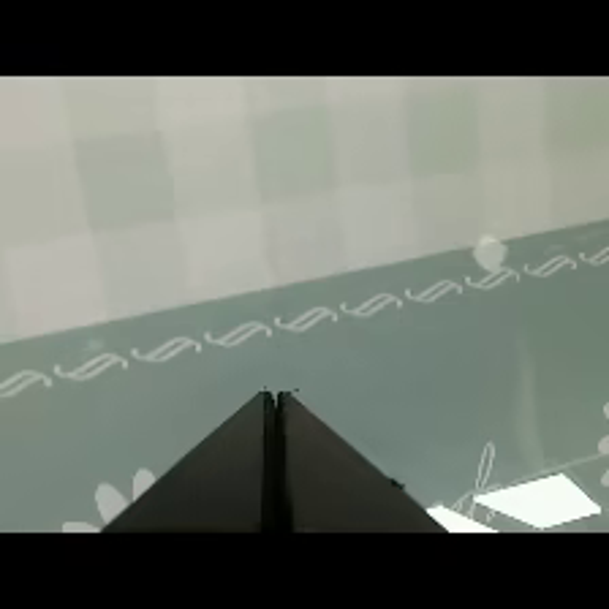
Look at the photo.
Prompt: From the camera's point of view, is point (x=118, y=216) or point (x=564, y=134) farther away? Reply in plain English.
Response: Comparing how far point (x=564, y=134) and point (x=118, y=216) are from the camera, the farther is point (x=564, y=134).

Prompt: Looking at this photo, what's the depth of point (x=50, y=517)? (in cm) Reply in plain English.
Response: Point (x=50, y=517) appears at a camera distance of 30.5 cm.

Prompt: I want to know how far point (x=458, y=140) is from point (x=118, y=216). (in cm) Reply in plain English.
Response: The direct distance between point (x=458, y=140) and point (x=118, y=216) works out to 17.2 cm.

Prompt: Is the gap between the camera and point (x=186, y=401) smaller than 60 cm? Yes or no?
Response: yes

